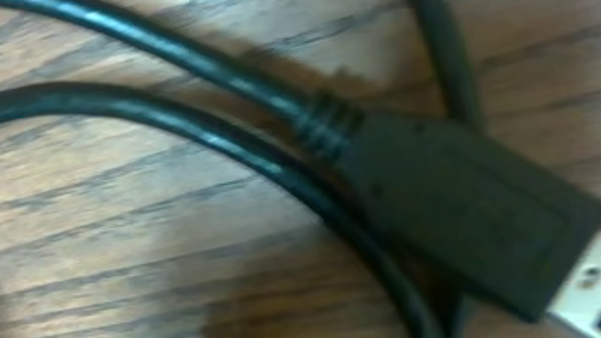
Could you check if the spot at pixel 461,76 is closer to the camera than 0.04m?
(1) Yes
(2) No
2
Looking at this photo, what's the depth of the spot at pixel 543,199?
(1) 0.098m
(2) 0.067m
2
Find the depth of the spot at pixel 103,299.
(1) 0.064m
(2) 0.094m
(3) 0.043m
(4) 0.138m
2
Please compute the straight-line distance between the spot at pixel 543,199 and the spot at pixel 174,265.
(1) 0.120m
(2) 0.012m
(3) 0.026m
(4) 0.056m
4
